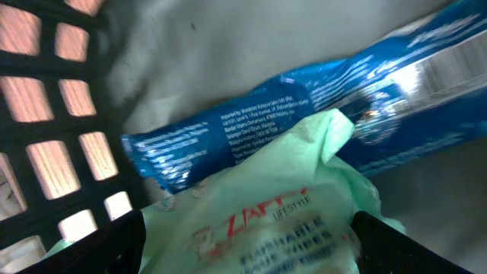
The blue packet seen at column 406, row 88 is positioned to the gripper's right.
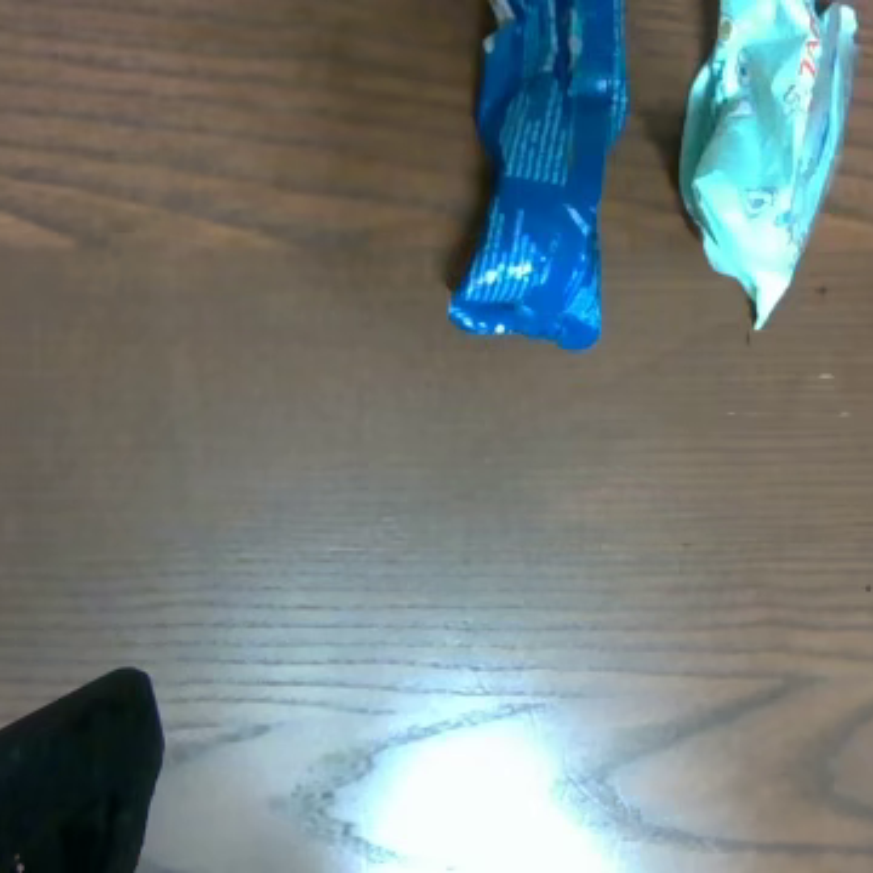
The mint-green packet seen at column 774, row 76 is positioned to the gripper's right.
